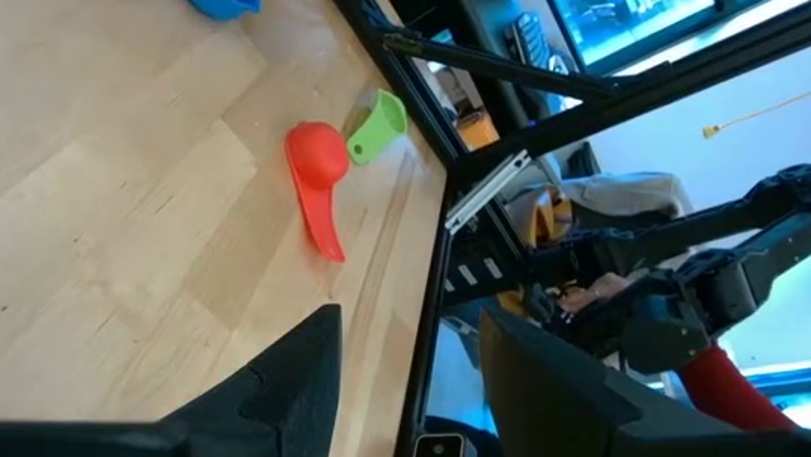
- camera depth of the pink cup seen at (317, 165): 42.4 centimetres
- the pink cup seen at (317, 165) side relative to gripper (left/right): left
